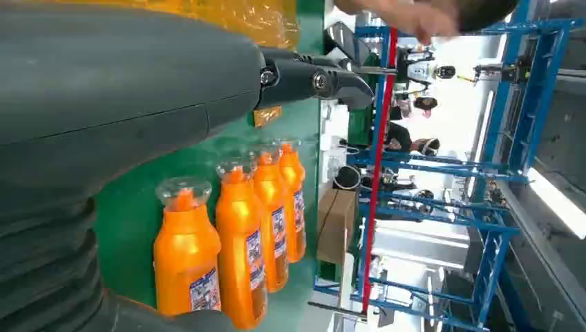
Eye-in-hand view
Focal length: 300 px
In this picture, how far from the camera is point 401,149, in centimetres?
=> 306.9 cm, roughly.
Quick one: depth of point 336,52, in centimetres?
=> 100.2 cm from the camera.
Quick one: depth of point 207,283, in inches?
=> Maybe 14.5 in.
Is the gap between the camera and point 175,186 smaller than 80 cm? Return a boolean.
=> true
